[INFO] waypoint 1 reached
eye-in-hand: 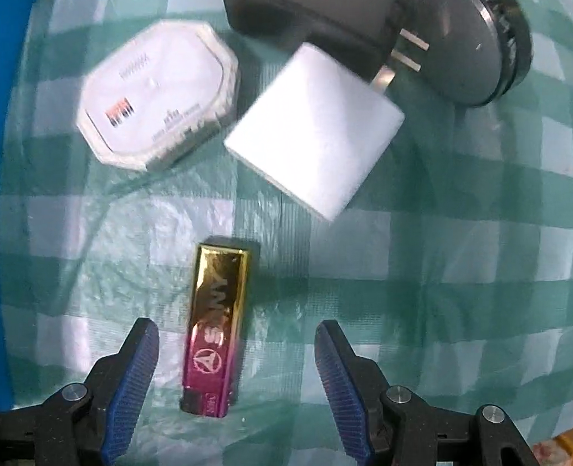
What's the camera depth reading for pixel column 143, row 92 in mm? 116mm
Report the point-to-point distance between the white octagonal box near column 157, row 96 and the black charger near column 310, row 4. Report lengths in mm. 66mm
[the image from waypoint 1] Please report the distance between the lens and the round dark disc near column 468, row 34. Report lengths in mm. 98mm
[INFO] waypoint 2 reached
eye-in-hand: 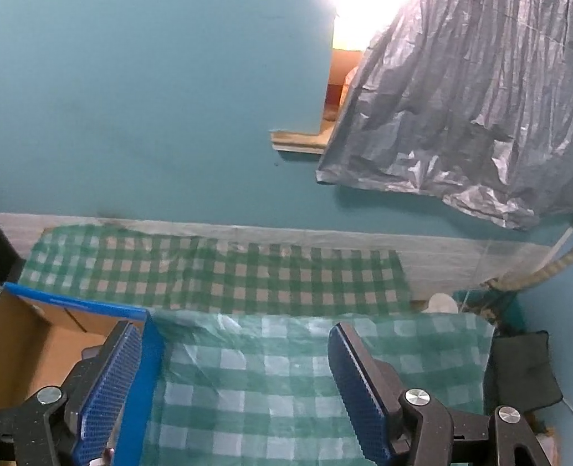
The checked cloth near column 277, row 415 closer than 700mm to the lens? Yes
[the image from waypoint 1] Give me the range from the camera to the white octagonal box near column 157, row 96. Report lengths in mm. 116mm
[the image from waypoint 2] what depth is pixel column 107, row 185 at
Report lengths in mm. 842mm
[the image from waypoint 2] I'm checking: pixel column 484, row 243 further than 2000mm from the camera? No
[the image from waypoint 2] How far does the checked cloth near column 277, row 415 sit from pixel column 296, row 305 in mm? 504mm
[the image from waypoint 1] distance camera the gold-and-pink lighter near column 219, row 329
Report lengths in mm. 136mm
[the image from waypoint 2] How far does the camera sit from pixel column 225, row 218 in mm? 952mm
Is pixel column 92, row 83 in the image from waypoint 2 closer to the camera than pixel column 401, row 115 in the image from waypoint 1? No
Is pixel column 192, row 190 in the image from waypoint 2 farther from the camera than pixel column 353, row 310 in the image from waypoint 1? Yes
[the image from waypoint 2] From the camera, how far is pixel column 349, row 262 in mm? 990mm
